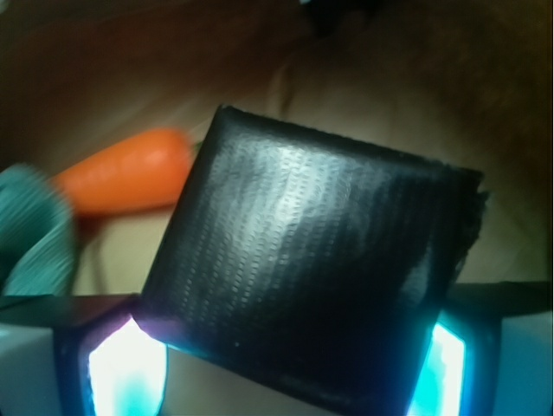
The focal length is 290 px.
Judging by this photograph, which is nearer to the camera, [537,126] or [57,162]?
[537,126]

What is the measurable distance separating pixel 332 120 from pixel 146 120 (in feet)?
0.279

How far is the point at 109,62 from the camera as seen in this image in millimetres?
118

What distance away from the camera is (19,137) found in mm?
118

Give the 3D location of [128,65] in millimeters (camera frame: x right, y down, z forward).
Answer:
(-59, -64, 121)

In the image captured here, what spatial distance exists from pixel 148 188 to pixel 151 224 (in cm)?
2.3

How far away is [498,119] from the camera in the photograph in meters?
0.097

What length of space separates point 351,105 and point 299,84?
25mm

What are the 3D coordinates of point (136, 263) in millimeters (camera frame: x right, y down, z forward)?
(-56, 23, 124)

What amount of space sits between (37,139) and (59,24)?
0.051 metres

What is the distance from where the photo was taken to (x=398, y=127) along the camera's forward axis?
114 millimetres

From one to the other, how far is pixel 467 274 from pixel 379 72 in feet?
0.286

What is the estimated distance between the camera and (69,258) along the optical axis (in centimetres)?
11.9

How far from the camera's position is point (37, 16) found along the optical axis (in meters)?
0.090

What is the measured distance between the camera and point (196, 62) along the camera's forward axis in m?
0.127

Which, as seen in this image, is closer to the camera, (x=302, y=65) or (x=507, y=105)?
(x=507, y=105)

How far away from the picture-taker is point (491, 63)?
0.307 ft

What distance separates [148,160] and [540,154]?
0.467ft

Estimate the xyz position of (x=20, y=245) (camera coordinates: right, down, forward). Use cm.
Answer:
(-9.6, 1.3, 10.6)

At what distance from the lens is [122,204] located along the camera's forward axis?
113 mm
